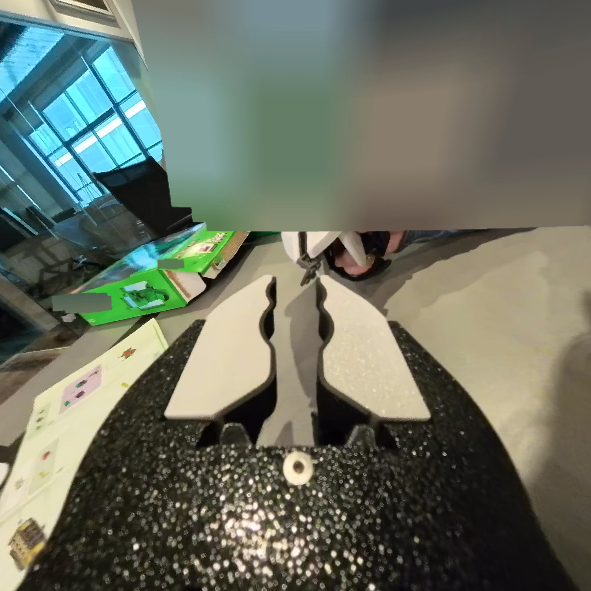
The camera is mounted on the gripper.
> Need depth of the small built block at (27,540) from the camera. No need to be exact.
170 mm
> Which would the camera see as farther away: the booklet at (80,400) or the green lego box at (144,281)?
the green lego box
> Let me know the depth of point (3,408). No need to be exact.
370 mm
> From the camera, how far is point (106,152)? No need to be exact.
4292 mm
> Depth to point (46,142), please. No need to be exact.
4107 mm
> I want to know how far point (227,282) is from the camera. No need to be exact.
435 mm
